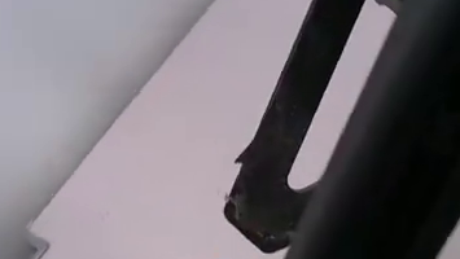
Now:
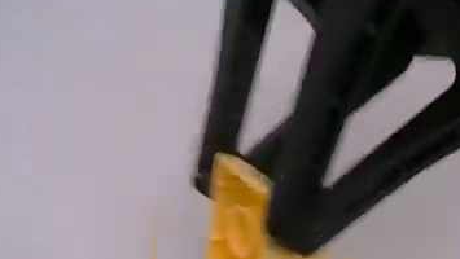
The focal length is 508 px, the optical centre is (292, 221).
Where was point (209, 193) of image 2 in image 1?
moved
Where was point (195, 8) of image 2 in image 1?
hidden
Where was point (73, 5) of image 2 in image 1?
[279, 51]
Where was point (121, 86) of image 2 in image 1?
[317, 133]
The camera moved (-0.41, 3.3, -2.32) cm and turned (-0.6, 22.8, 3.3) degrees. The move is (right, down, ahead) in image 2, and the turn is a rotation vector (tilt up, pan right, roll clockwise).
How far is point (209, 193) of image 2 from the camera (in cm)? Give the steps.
In image 1: it moved, so can't triangulate
Estimated depth ≈ 13.5 cm
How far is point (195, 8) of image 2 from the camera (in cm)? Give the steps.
In image 1: hidden, so can't triangulate
Estimated depth ≈ 39.6 cm
